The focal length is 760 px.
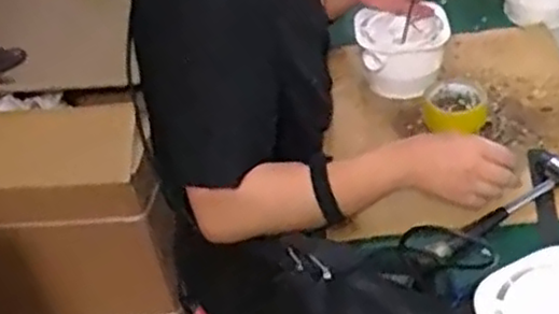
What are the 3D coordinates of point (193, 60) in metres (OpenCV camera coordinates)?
(-0.123, -0.141, 1.118)

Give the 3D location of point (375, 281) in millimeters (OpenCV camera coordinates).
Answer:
(97, 124, 755)

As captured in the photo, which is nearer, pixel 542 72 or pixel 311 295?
pixel 311 295

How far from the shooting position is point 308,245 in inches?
34.66

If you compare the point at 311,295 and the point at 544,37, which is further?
the point at 544,37

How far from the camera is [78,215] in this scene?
1472mm

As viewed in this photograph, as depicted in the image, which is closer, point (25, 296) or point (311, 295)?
point (311, 295)

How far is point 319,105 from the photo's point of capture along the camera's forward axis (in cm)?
127.1

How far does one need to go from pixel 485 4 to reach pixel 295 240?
0.616 meters

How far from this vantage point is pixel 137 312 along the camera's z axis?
5.400 ft

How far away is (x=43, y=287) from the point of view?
63.90 inches

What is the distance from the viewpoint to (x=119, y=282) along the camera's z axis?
1.599 m

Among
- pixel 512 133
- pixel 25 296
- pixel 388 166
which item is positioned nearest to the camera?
pixel 388 166

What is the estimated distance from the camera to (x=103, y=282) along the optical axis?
1.603 meters

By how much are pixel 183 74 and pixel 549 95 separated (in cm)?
53.4

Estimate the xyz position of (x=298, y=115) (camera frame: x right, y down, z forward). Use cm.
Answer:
(3.4, -7.0, 127.7)

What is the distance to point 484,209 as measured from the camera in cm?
88.6

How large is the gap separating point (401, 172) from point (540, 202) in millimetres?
192

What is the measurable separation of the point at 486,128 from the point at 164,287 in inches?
33.08

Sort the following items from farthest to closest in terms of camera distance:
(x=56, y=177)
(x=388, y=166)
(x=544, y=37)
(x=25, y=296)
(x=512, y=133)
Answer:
(x=25, y=296) > (x=56, y=177) > (x=544, y=37) > (x=512, y=133) > (x=388, y=166)

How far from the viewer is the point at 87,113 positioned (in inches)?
54.91

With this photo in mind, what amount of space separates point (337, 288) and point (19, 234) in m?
0.931

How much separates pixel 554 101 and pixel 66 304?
1.097 metres
